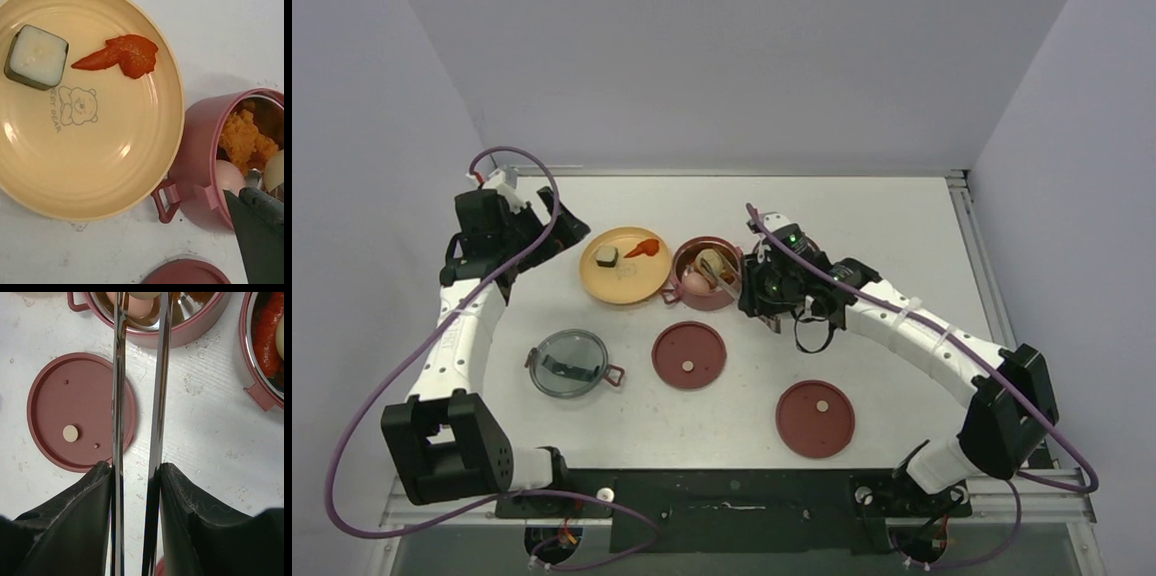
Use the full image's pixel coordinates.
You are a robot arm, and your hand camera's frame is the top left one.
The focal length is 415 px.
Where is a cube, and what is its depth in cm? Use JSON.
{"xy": [35, 55], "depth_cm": 31.8}
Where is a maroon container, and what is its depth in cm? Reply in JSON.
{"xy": [200, 152], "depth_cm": 37.1}
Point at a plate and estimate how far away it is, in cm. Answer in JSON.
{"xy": [40, 170], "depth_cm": 34.2}
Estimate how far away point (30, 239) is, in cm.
34.2
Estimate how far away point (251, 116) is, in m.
0.438
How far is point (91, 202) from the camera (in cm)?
35.8
